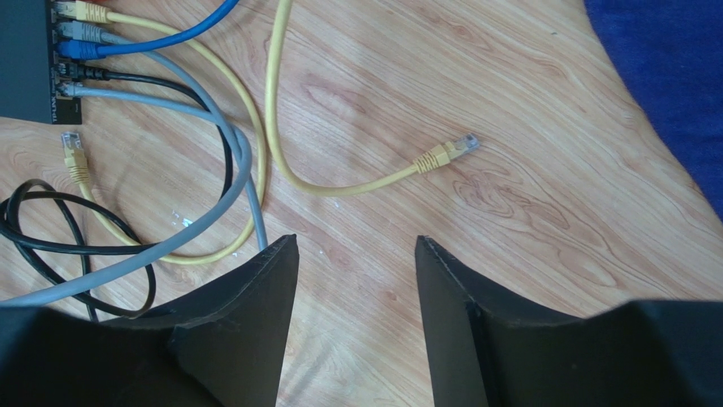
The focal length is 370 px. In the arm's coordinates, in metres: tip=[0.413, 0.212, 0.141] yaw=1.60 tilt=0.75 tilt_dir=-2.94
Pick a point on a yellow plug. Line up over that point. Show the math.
Yellow plug: pixel (438, 157)
Where the gripper would land: (383, 201)
Error right in the picture ≈ 0.038 m
Error up in the picture ≈ 0.033 m
Picture right, in the arm's axes = (cos(yaw), sin(yaw)) = (cos(1.60), sin(1.60)) = (-0.029, 1.000)
Picture up, in the arm's axes = (-sin(yaw), cos(yaw)) = (-1.000, -0.029)
Move = error right × picture right + error up × picture up = 0.038 × (-0.029, 1.000) + 0.033 × (-1.000, -0.029) = (-0.034, 0.037) m
Goal = tip + move = (0.413, 0.212) + (-0.034, 0.037) = (0.379, 0.249) m
Distance to move = √((-0.034)² + 0.037²) = 0.050 m
Already lined up (within 0.02 m)? 0.050 ≥ 0.02, so no
